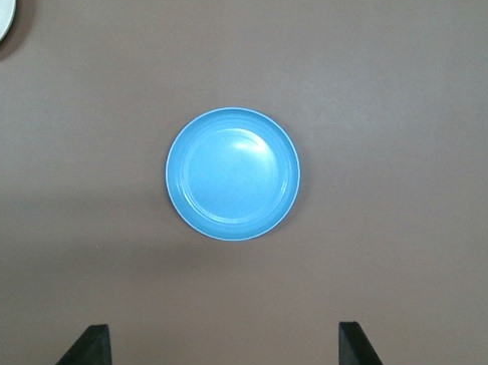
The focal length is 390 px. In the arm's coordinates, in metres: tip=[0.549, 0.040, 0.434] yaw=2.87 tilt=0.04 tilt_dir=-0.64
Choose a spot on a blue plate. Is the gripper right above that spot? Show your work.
Blue plate: pixel (232, 162)
Where the gripper would land: (253, 198)
Gap right in the picture ≈ -0.031 m
Gap up in the picture ≈ 0.054 m
Picture right, in the arm's axes = (cos(yaw), sin(yaw)) = (cos(2.87), sin(2.87)) = (-0.963, 0.268)
Picture up, in the arm's axes = (-sin(yaw), cos(yaw)) = (-0.268, -0.963)
Move = gap right * picture right + gap up * picture up = -0.031 * (-0.963, 0.268) + 0.054 * (-0.268, -0.963) = (0.015, -0.060) m
Target = tip + move = (0.549, 0.040) + (0.015, -0.060) = (0.564, -0.020) m
Length of the move = sqrt(0.015^2 + (-0.060)^2) = 0.062 m
Lined up (within 0.02 m)? 0.062 >= 0.02, so no
